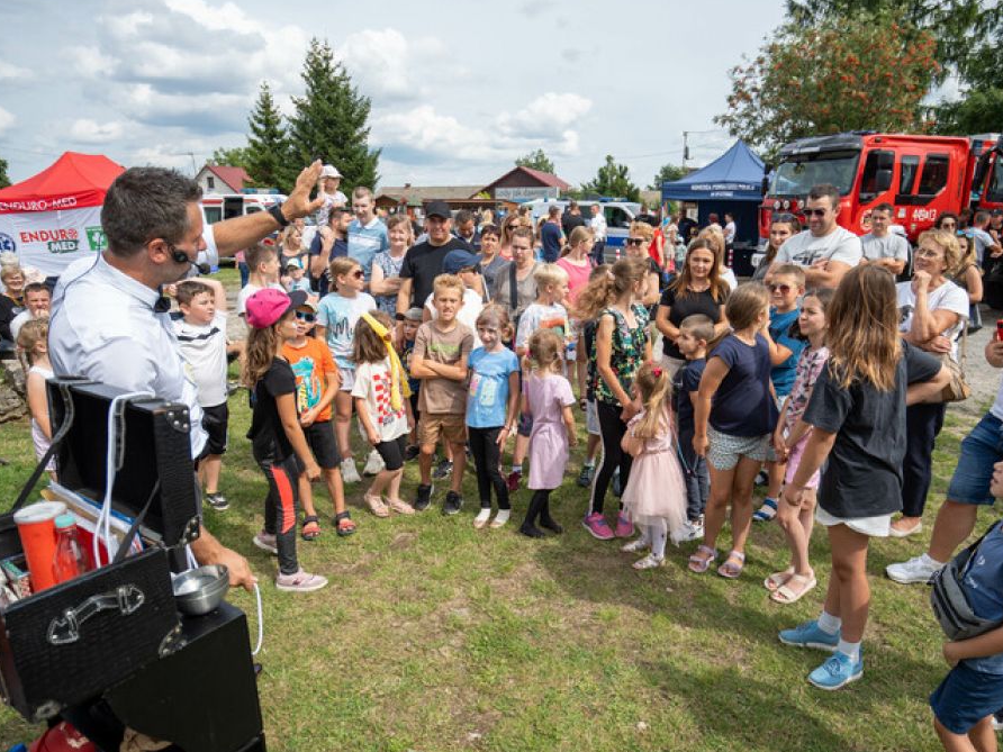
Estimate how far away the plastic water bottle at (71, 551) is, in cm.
178.4
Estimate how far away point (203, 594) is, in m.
1.796
